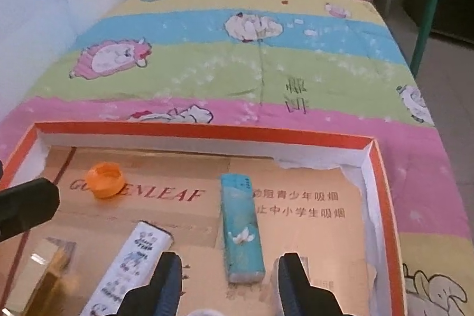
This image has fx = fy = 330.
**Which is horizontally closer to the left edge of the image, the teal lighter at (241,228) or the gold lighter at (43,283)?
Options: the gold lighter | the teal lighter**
the gold lighter

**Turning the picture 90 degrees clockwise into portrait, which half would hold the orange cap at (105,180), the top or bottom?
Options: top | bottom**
top

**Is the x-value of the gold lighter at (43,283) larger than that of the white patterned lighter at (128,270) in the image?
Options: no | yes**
no

